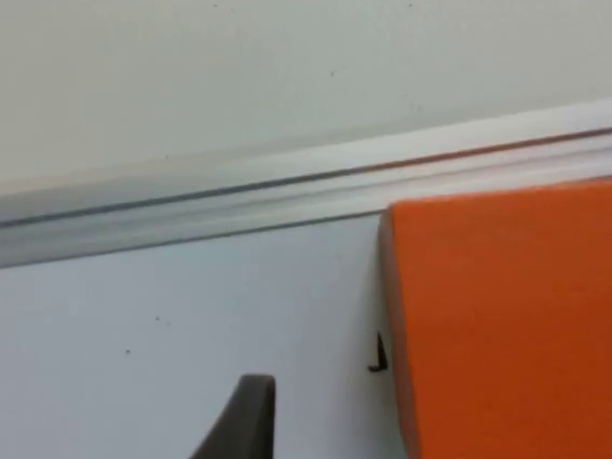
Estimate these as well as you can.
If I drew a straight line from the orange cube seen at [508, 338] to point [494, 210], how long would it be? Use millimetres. 21 millimetres
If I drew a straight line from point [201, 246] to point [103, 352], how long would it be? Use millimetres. 36 millimetres
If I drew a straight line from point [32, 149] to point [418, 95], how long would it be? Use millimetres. 97 millimetres
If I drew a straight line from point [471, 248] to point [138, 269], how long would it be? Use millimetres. 86 millimetres
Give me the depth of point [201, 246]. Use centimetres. 16.0 centimetres
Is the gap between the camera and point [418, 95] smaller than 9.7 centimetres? no
